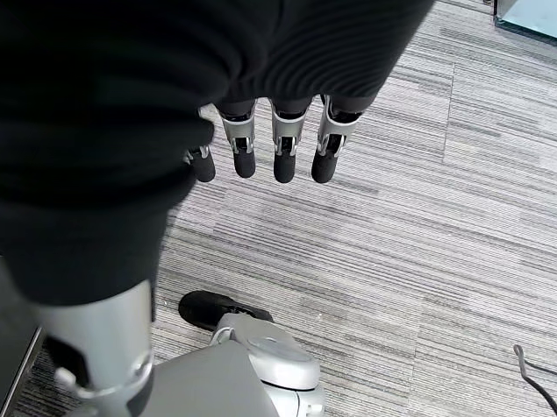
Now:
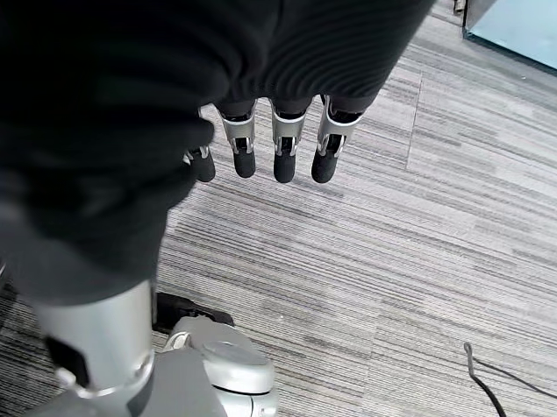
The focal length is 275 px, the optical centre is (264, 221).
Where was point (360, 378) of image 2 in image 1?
[404, 377]
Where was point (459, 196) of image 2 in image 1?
[501, 188]
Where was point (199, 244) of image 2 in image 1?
[236, 244]
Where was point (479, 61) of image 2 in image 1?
[514, 49]
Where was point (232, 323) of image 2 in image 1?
[272, 320]
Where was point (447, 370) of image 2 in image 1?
[497, 370]
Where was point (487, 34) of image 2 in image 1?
[521, 21]
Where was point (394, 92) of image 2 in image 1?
[425, 85]
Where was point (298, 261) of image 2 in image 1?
[334, 259]
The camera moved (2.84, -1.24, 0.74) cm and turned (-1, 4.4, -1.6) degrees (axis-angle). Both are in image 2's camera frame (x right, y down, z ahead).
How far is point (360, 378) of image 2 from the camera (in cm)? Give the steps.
Same point in image 1: (404, 377)
Lens distortion: small
Corrected for the turn = (404, 377) rotated by (1, -4.4, 1.6) degrees = (373, 369)
Disparity in x = 373 - 360 = 13 px
Pixels from centre = 373 - 264 = 109 px
Depth = (focal length * move right - pixels from centre * move ahead) / disparity = (275 * 2.84 - 109 * 0.74) / 13 = (781 - 80.66) / 13 = 700.34 / 13 = 53.9 cm
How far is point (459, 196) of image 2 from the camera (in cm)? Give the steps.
Same point in image 1: (501, 188)
Lens distortion: small
Corrected for the turn = (501, 188) rotated by (1, -4.4, 1.6) degrees = (468, 191)
Disparity in x = 468 - 459 = 9 px, too small to triangulate
Depth: about 64.9 cm
